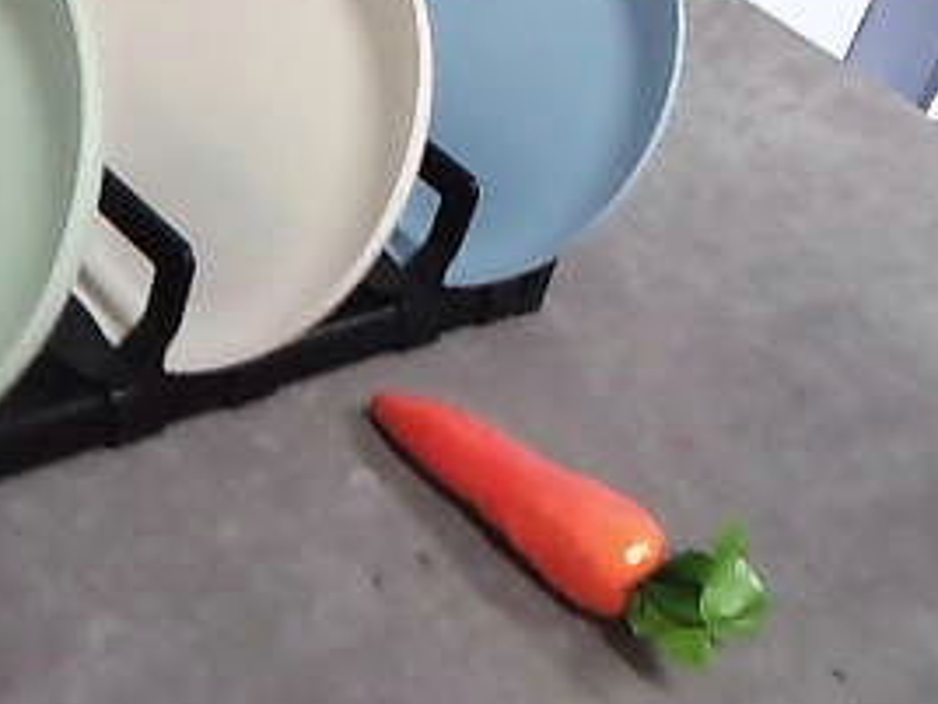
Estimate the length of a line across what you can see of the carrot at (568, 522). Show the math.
True span: about 16.5 cm
Endpoints: (382, 429), (760, 618)
Apparent span = sqrt((760 - 382)^2 + (618 - 429)^2) = 423 px
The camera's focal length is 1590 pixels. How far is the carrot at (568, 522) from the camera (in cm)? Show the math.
Distance = focal length * true span / apparent span = 1590 * 16.5 / 423 = 62.0 cm
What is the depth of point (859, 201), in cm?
93.2
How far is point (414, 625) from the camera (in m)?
0.554
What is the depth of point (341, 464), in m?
0.611
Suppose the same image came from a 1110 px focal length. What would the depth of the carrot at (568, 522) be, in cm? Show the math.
Distance = focal length * true span / apparent span = 1110 * 16.5 / 423 = 43.3 cm
